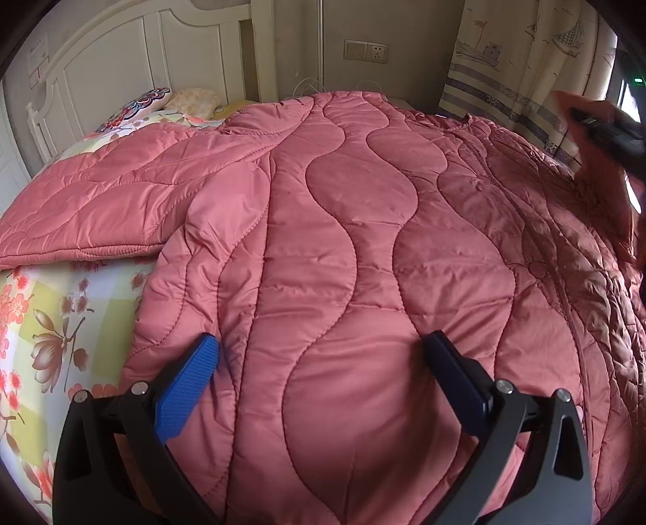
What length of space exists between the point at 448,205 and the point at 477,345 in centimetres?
9.8

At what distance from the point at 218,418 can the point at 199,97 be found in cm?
103.5

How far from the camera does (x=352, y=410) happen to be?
0.08 m

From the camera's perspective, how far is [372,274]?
0.12 metres

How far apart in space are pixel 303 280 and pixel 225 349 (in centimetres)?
4.6

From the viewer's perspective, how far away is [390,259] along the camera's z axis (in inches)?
4.74

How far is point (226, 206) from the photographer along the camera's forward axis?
0.13 meters

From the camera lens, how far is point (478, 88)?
55.1 cm

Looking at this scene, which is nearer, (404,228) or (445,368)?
(445,368)

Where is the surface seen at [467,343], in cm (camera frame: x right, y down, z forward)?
(6.6, 3.4, 9.4)

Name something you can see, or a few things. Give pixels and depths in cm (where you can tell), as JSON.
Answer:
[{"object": "wall socket plate", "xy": [365, 51]}, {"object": "pink-red quilted padded coat", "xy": [343, 242], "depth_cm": 12.5}, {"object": "floral yellow-and-white sheet", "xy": [45, 323]}, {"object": "white panelled headboard", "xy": [117, 69]}]

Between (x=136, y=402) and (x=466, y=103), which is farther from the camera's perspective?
(x=466, y=103)

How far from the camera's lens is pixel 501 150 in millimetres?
228

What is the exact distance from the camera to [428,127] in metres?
0.25

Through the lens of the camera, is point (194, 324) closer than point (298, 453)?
No

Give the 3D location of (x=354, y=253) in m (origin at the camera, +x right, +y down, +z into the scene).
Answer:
(0.016, -0.006, 0.121)

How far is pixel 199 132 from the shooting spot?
0.20 meters
